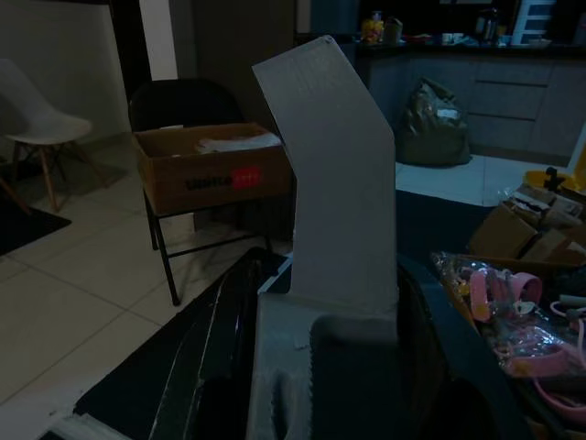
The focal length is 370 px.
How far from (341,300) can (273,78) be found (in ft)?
0.231

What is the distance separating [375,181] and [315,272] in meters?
0.026

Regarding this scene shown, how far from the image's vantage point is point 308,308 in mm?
78

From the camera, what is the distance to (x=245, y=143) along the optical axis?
1.248 meters

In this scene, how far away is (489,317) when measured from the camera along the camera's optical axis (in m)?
0.830

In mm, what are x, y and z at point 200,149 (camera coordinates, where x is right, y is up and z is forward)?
(-325, 227, 1320)

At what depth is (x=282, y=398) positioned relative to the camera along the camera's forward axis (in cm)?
6.3

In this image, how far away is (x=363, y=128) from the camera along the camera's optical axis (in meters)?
0.094

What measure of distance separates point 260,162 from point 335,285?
44.82 inches

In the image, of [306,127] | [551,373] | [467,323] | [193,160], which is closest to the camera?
[467,323]

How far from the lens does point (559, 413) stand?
650 mm

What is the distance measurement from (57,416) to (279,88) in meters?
1.213

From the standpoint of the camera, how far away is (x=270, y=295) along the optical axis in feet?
0.268

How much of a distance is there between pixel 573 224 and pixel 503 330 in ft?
2.283

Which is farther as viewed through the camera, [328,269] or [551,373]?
[551,373]

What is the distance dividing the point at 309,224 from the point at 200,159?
1.065 m

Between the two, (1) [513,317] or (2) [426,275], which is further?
(1) [513,317]

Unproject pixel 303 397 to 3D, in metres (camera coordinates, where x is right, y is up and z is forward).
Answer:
(0.002, -0.031, 0.063)

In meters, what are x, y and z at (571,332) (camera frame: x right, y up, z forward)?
(0.575, -0.243, 0.769)

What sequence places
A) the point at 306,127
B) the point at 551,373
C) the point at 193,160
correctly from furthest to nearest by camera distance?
the point at 193,160 > the point at 551,373 > the point at 306,127

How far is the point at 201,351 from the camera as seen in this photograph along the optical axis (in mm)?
66

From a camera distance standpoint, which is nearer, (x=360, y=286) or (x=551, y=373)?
(x=360, y=286)

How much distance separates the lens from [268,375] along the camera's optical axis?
65 millimetres
